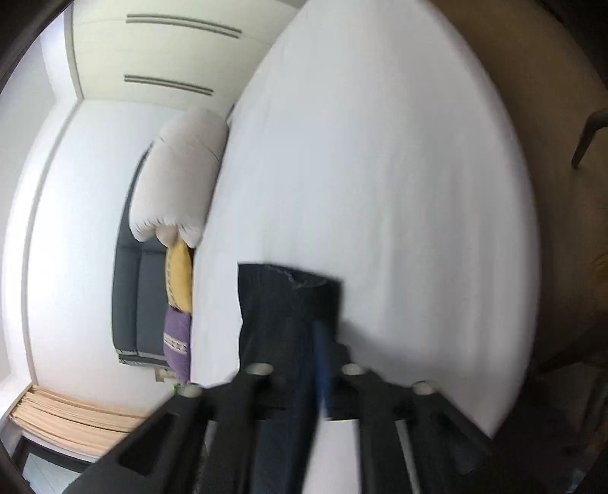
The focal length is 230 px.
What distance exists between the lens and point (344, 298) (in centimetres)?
15.1

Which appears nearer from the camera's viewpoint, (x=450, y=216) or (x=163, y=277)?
(x=450, y=216)

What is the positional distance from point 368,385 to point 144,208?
3.688 feet

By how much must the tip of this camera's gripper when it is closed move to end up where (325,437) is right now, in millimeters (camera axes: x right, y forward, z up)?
(15, 11, -93)

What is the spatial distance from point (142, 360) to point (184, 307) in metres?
1.087

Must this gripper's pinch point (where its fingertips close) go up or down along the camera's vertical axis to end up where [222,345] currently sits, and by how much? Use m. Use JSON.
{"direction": "down", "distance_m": 0.125}

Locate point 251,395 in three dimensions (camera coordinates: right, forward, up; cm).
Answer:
(-1.8, 6.9, -4.4)

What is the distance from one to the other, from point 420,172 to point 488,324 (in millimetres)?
85

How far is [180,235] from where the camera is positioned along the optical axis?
118.3 centimetres

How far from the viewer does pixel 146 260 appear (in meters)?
1.713

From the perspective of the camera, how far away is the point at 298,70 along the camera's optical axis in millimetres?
300

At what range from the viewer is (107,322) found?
5.104 ft

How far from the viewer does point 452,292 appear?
90 mm

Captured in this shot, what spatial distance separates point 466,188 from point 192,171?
1.034 m

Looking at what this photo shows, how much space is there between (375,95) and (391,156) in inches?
2.61

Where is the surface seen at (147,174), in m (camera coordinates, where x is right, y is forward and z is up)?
(-0.732, 0.863, 0.418)

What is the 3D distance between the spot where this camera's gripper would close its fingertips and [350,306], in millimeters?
34

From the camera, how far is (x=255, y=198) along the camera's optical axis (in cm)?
34.6

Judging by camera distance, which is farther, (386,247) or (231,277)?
(231,277)

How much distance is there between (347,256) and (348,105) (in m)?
0.138

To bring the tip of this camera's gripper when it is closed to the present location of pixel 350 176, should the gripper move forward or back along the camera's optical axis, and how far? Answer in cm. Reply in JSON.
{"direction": "forward", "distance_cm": 3.1}

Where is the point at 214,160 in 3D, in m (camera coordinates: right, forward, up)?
(-0.412, 0.953, 0.480)

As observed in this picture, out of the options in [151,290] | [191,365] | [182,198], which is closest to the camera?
[182,198]

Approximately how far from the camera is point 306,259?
0.197 metres

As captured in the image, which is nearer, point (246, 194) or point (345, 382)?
point (345, 382)

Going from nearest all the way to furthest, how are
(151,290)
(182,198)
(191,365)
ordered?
(182,198), (191,365), (151,290)

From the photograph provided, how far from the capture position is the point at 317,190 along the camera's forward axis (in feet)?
0.642
